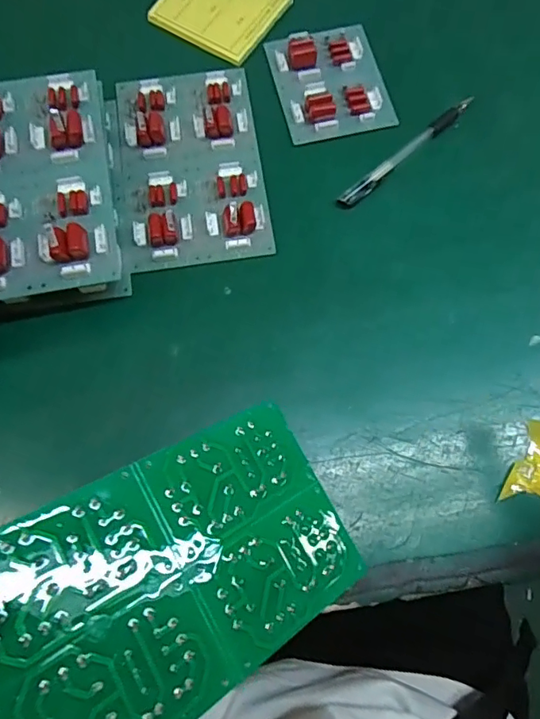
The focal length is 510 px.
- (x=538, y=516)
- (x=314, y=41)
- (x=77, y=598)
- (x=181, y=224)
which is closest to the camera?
(x=77, y=598)

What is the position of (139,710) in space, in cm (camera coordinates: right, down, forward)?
(-5.6, 15.2, 21.8)

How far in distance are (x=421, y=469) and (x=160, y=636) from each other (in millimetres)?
207

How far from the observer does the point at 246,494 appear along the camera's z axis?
283mm

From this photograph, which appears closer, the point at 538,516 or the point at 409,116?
the point at 538,516

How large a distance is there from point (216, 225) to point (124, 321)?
107mm

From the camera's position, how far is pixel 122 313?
0.394 m

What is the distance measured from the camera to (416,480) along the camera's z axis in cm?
35.6

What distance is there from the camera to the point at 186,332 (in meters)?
0.391

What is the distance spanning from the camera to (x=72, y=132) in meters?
0.383

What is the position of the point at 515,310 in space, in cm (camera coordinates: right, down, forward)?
(19.3, -3.8, 39.8)

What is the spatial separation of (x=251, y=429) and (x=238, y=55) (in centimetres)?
36.8

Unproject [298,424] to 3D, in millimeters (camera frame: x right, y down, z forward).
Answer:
(20, 48, 368)

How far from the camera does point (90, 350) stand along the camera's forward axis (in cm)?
38.2

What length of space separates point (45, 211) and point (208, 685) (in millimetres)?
320

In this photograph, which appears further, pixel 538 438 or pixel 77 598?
pixel 538 438

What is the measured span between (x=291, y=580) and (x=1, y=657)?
139 mm

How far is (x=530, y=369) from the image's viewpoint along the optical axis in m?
0.378

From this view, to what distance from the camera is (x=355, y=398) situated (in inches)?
14.88

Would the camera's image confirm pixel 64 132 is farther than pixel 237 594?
Yes

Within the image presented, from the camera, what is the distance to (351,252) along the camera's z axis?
0.410 meters

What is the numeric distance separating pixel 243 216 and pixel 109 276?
0.116 metres

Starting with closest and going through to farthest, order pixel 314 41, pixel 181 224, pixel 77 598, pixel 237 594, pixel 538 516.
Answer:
pixel 77 598 → pixel 237 594 → pixel 538 516 → pixel 181 224 → pixel 314 41
